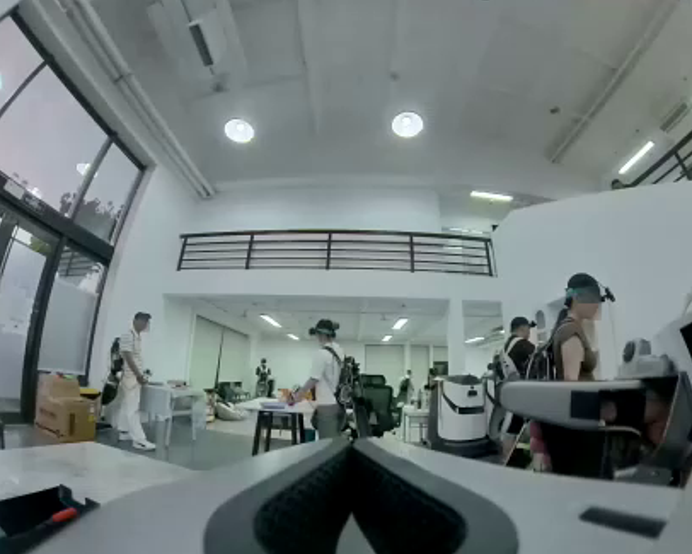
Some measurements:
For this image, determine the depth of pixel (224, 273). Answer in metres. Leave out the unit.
4.64
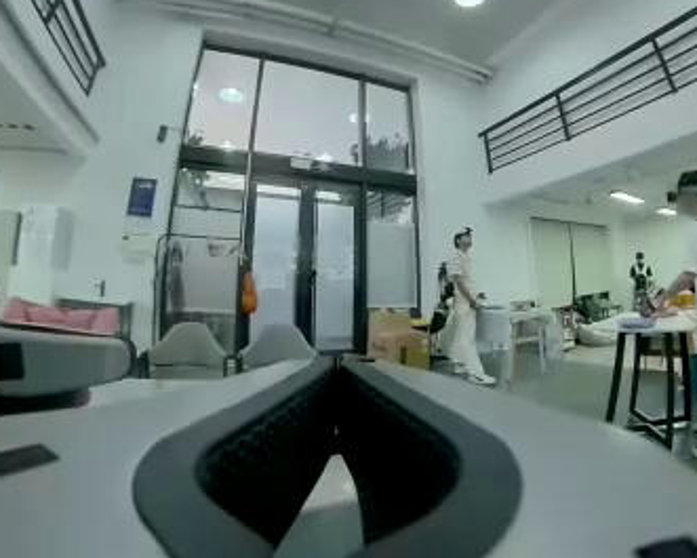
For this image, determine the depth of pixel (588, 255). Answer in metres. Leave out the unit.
6.39
